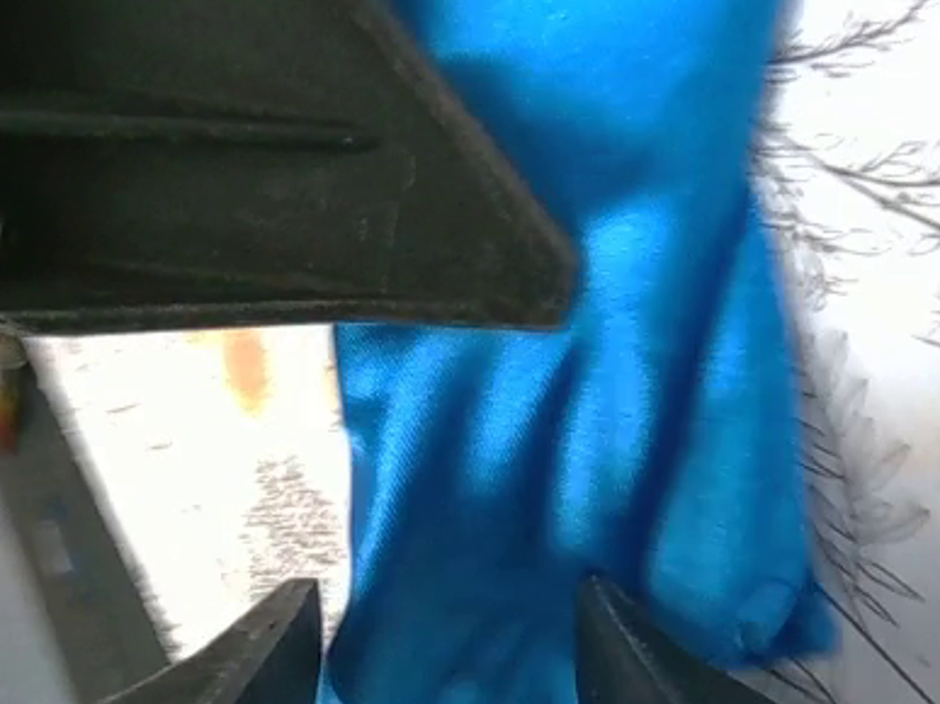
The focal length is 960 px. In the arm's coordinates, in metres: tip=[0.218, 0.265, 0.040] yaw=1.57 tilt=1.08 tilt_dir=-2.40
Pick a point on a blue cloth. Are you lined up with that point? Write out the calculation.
Blue cloth: at (596, 15)
Going straight down, the gripper lands at: (446, 599)
Offset right in the picture ≈ 0.024 m
Offset up in the picture ≈ 0.081 m
Picture right, in the arm's axes = (cos(yaw), sin(yaw)) = (cos(1.57), sin(1.57)) = (0.001, 1.000)
Picture up, in the arm's axes = (-sin(yaw), cos(yaw)) = (-1.000, 0.001)
Move = offset right × picture right + offset up × picture up = 0.024 × (0.001, 1.000) + 0.081 × (-1.000, 0.001) = (-0.081, 0.024) m
New position = tip + move = (0.218, 0.265) + (-0.081, 0.024) = (0.137, 0.289) m
Length of the move = √((-0.081)² + 0.024²) = 0.084 m
Lined up (within 0.02 m)? 0.084 ≥ 0.02, so no
